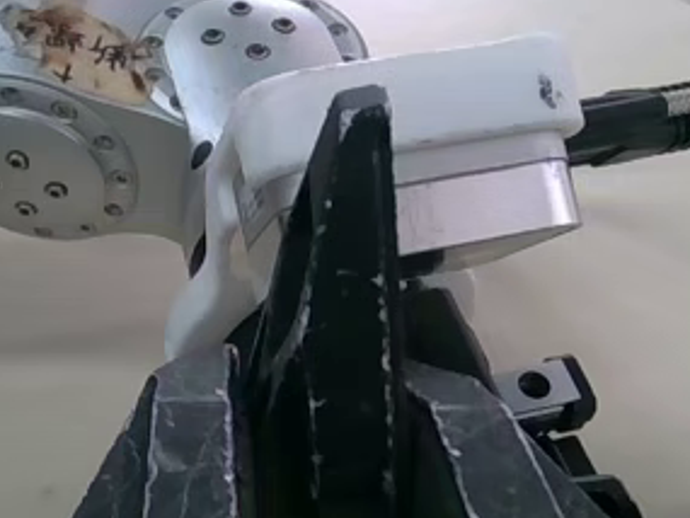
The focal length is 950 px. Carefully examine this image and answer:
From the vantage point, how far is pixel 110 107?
21.0 cm

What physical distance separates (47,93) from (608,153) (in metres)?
0.125

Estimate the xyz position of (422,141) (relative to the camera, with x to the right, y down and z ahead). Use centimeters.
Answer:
(1.0, -1.5, 12.5)

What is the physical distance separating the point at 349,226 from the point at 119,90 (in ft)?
0.494

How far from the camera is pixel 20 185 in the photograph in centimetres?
22.3

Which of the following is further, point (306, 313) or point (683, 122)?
point (683, 122)

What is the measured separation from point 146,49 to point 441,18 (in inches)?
9.03

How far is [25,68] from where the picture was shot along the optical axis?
207 mm

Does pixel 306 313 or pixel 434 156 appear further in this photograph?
pixel 434 156

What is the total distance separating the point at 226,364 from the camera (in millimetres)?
81

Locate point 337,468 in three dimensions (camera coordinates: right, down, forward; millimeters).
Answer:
(-1, 16, 73)

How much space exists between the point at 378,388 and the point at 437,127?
0.195 feet

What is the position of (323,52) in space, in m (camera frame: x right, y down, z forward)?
(-0.005, -0.047, 0.215)

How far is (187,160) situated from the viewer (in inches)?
8.61

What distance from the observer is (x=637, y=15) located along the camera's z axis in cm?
41.8

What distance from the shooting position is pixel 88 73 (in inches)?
8.35

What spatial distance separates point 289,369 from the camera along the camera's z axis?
0.249ft

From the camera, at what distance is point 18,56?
20.9cm

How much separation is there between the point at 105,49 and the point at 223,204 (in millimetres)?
88

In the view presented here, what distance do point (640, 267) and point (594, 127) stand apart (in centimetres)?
14.3
